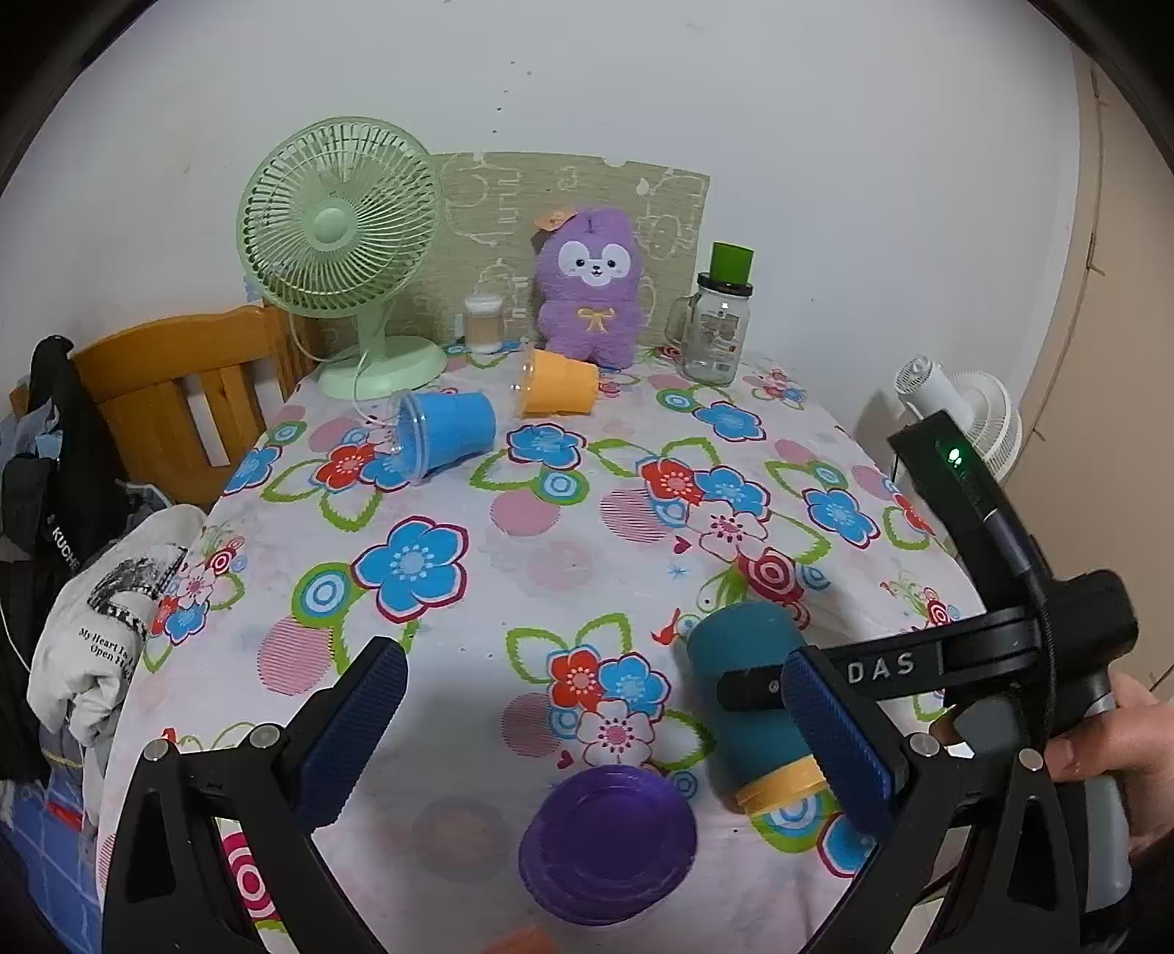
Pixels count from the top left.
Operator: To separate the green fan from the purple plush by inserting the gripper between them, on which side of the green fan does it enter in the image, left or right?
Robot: Right.
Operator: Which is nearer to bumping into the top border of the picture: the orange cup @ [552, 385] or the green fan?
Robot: The green fan.
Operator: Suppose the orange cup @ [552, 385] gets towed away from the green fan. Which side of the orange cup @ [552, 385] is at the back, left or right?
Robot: Left.
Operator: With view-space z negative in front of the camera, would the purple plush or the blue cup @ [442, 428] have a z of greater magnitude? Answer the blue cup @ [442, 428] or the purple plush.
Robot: The purple plush.
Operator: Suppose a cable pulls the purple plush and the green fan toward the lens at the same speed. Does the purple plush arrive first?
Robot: No.
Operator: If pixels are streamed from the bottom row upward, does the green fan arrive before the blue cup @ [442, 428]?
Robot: No.
